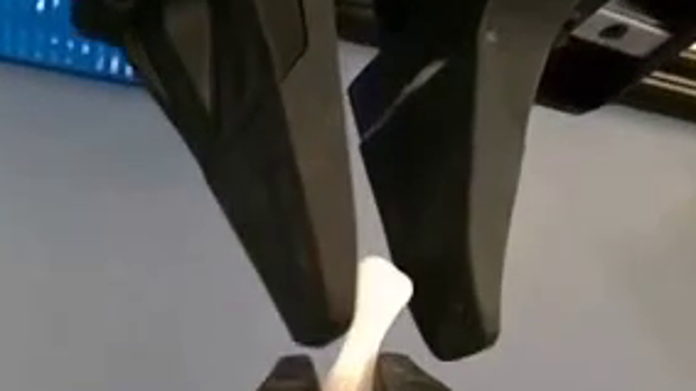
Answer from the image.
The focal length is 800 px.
Give the depth of the white trinket located at column 352, row 360 relative to the camera.
Options: 2 inches | 1 inch | 4 inches | 8 inches
4 inches
Tell which is farther away: the point at column 613, row 347 or the point at column 429, row 195.
Options: the point at column 613, row 347 | the point at column 429, row 195
the point at column 613, row 347
Camera distance of the point at column 684, row 269?
Options: 16 inches | 5 inches | 9 inches
16 inches
How far is the point at column 625, row 57 from where the picture was taken?
Options: 8 inches | 3 inches | 5 inches | 13 inches
8 inches
Where along the depth axis is the point at column 124, row 293, counting from the camera?
Options: 5 inches | 11 inches | 2 inches
11 inches
Tell which is farther away: the point at column 202, row 23 or the point at column 266, row 156.
Options: the point at column 266, row 156 | the point at column 202, row 23
the point at column 202, row 23
What's the spatial distance between the point at column 684, row 269 and the white trinket located at column 352, row 360?
Options: 14 inches | 21 inches | 31 inches | 47 inches
14 inches
